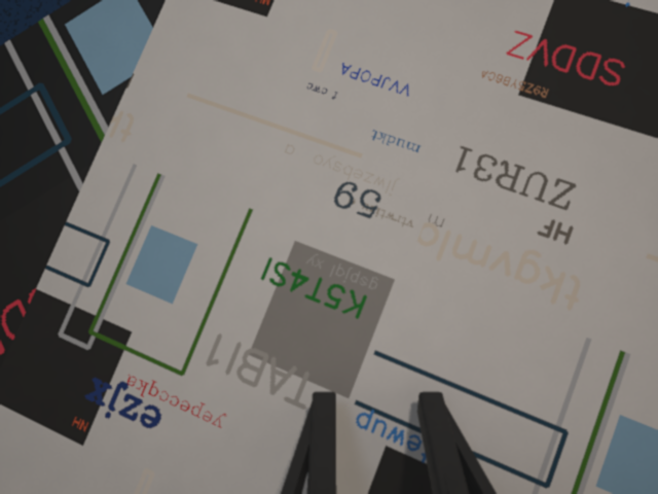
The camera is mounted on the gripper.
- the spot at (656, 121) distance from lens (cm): 13
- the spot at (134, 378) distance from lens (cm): 13
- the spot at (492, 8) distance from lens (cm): 14
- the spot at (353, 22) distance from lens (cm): 14
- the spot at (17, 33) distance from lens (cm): 16
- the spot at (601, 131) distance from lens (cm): 13
